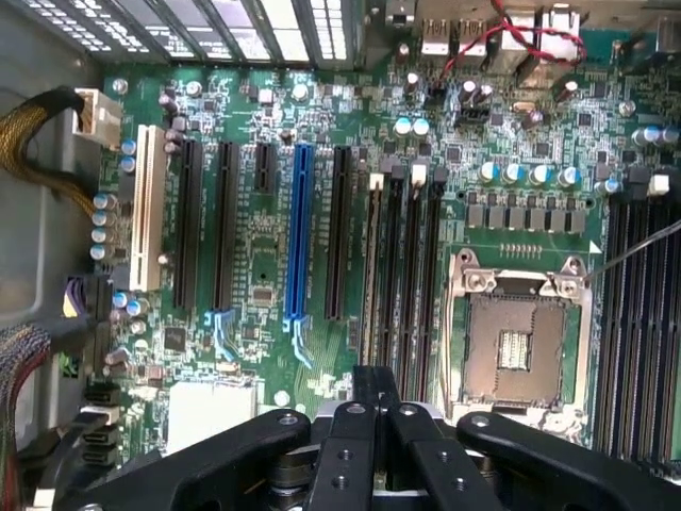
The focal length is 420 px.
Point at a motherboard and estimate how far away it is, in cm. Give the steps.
Location: (301, 226)
Endpoints: (91, 254), (608, 237)
Span in pixels = sqrt((608 - 91)**2 + (254 - 237)**2) = 517 px
Physical span ~ 27.3 cm
Depth = focal length * physical span / span in pixels = 420 * 27.3 / 517 = 22.2 cm
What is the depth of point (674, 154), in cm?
21.4
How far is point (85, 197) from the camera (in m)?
0.22
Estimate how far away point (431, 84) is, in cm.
22.0
